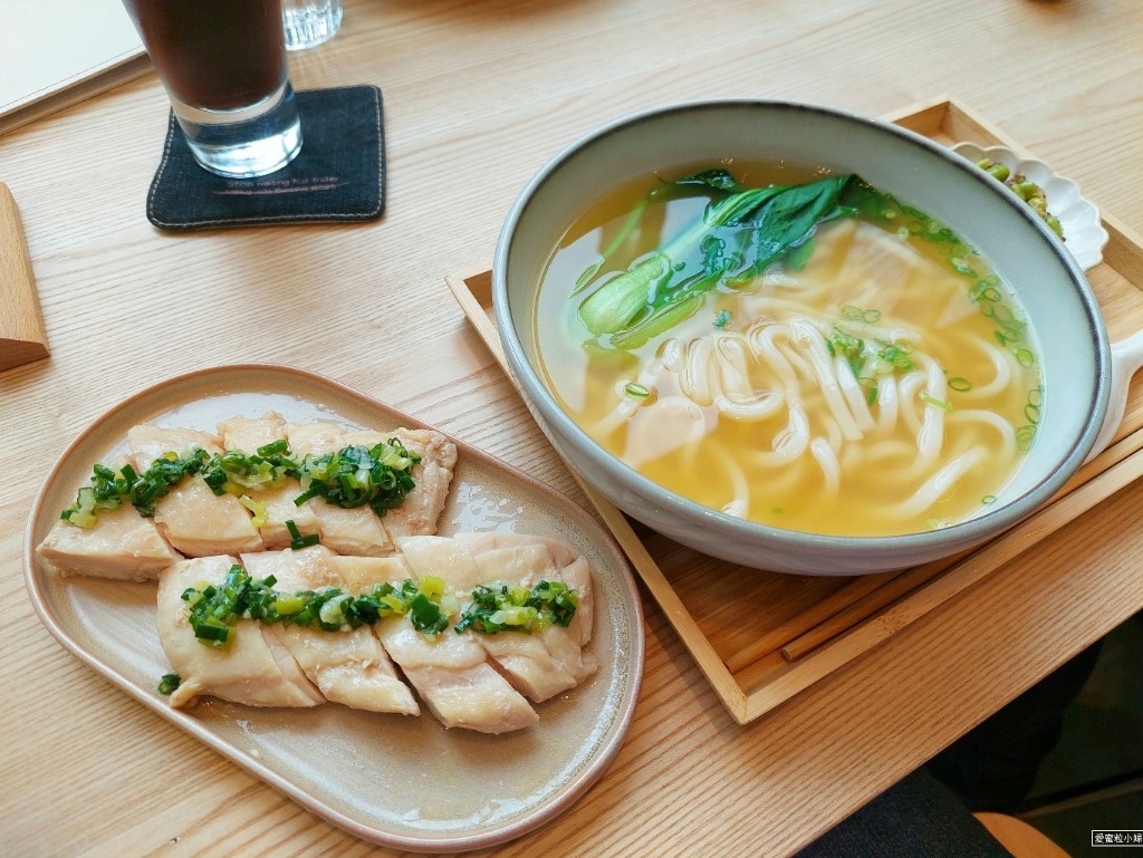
Q1. The poached chicken slice at [440, 659] or the bok choy at [708, 251], which one's closer?
A1. the poached chicken slice

Q2. Compute the depth of the point at [1119, 598] in camera coordinates. Use cm.
A2. roughly 34.2 cm

Q3. i need the depth for the point at [1108, 669]
Use cm.
A3. roughly 49.3 cm

Q4. Estimate the camera's range to the point at [1093, 542]. Use cm.
A4. roughly 35.3 cm

